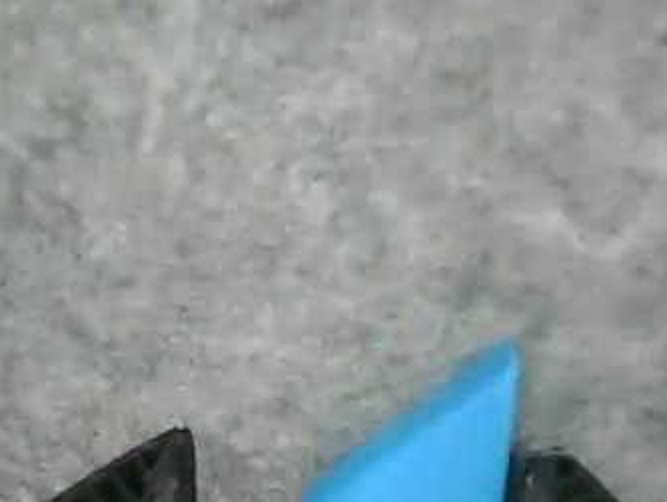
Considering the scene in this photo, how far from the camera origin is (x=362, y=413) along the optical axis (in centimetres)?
12.2

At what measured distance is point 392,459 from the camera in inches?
4.61

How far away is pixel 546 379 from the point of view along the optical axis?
4.73 inches

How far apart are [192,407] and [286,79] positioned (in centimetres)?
4.6

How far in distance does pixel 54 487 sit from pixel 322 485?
39 millimetres

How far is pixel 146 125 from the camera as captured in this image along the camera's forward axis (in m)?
0.105

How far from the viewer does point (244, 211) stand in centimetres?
11.0

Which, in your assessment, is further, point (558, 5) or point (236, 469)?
point (236, 469)

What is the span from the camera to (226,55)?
10.2 centimetres

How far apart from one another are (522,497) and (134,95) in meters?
0.070

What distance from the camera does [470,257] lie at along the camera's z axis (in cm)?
11.3

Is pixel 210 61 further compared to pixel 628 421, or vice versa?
pixel 628 421

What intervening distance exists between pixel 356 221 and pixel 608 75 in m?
0.031

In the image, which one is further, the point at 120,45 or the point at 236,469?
the point at 236,469

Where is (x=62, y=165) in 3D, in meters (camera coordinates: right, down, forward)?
(-0.032, -0.010, 0.107)

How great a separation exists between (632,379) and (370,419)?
33 mm

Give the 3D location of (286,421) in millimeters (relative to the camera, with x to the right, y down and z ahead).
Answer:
(-6, 23, 122)

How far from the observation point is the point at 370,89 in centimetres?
10.4

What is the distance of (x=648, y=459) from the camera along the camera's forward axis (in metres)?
0.126

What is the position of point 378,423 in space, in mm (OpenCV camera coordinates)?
(6, 23, 122)
